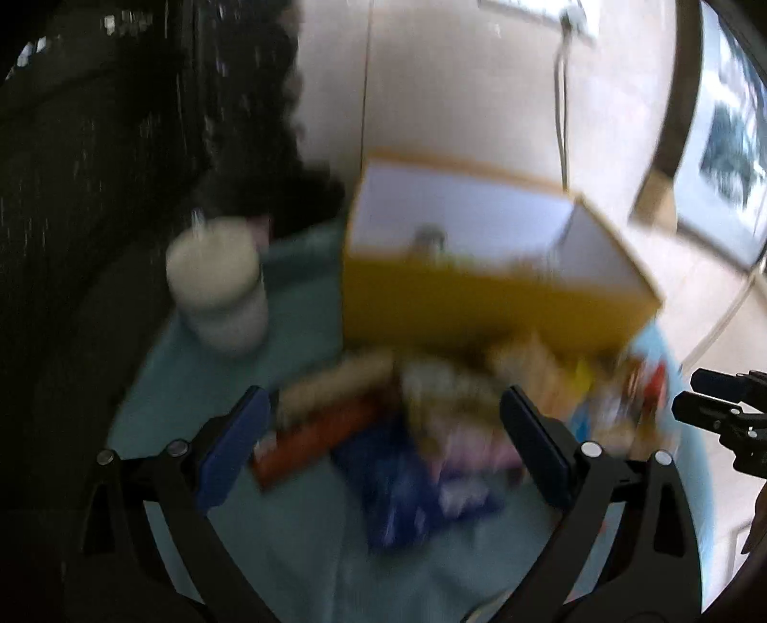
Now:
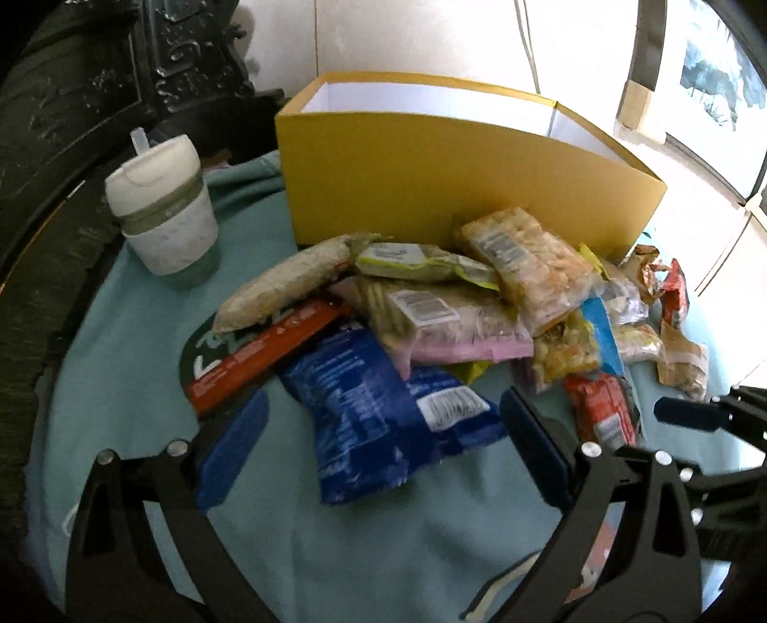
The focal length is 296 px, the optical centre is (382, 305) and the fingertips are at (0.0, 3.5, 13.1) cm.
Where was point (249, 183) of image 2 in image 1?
[295, 262]
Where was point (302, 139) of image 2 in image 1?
[364, 276]
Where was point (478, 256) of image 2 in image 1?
[495, 378]
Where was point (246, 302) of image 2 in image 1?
[305, 399]
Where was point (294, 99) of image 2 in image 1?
[352, 216]
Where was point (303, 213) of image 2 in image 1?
[354, 325]
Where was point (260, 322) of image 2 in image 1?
[313, 411]
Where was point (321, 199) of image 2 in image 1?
[372, 318]
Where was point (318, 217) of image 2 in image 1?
[366, 329]
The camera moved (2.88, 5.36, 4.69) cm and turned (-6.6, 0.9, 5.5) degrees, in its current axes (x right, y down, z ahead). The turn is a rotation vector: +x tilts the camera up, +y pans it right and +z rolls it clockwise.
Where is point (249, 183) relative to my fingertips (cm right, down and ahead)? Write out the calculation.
Match in image 1: (295, 262)
Lens distortion: too large to triangulate
Depth ≈ 27.2 cm
Right of the camera ≈ -14.3 cm
Down from the camera ≈ -13.0 cm
Offset = (right, down, depth) − fingertips = (-14.3, -13.0, 27.2) − (0.0, 3.5, 13.1) = (-14.3, -16.5, 14.1) cm
Is that point where the fingertips would close? no
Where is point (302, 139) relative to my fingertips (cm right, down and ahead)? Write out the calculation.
Match in image 1: (364, 276)
Lens distortion: too large to triangulate
Depth ≈ 14.9 cm
Right of the camera ≈ -4.7 cm
Down from the camera ≈ -9.7 cm
Offset = (right, down, depth) − fingertips = (-4.7, -9.7, 14.9) − (0.0, 3.5, 13.1) = (-4.7, -13.2, 1.8) cm
Is that point where the fingertips would close? no
